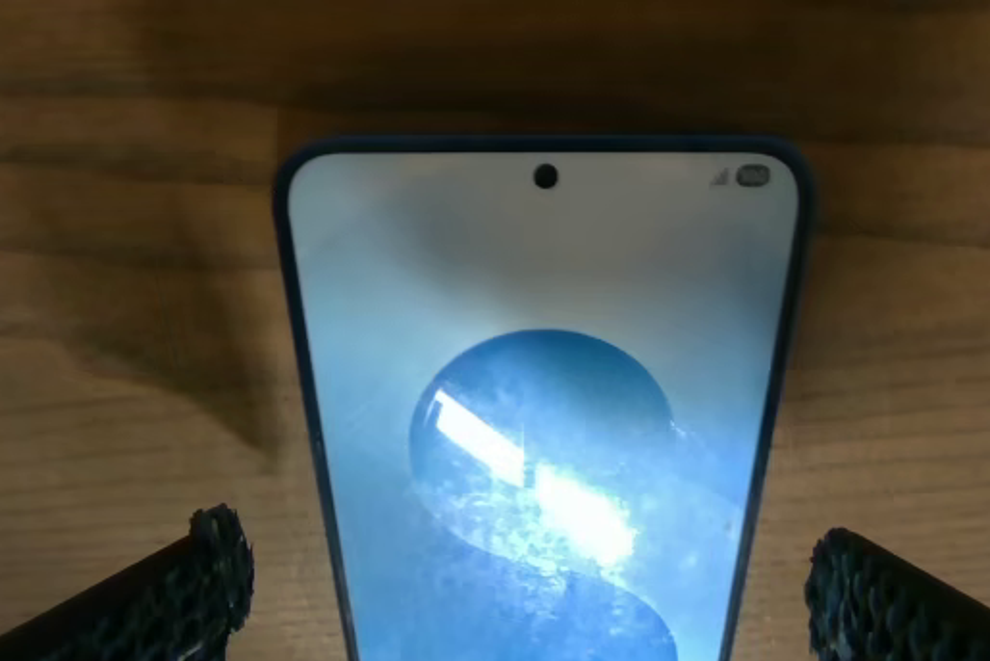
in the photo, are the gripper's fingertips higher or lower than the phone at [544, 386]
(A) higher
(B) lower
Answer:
(B)
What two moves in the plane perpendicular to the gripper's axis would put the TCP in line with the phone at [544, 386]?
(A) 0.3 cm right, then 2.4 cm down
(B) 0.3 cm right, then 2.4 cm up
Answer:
(B)
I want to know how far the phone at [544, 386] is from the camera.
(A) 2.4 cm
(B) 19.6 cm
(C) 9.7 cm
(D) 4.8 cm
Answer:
(C)
